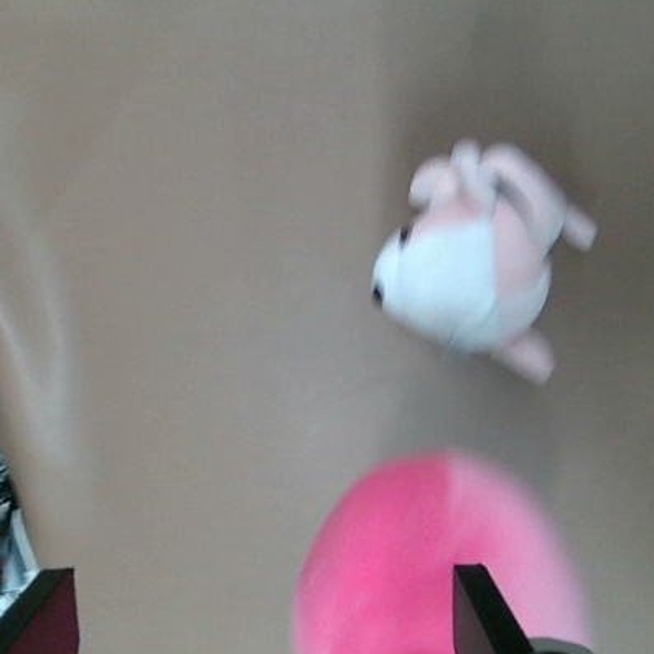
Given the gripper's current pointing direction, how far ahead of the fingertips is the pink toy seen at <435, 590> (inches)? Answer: 4.7
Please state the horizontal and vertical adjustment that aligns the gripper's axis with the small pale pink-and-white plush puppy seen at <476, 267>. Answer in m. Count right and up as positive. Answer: (0.118, 0.079)
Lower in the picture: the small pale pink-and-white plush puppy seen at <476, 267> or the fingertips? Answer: the fingertips
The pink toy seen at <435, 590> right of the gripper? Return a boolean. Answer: true
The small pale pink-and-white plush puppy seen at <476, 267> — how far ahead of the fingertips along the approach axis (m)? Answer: 0.239
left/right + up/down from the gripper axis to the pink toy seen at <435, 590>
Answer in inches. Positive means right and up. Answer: (2.8, -2.6)
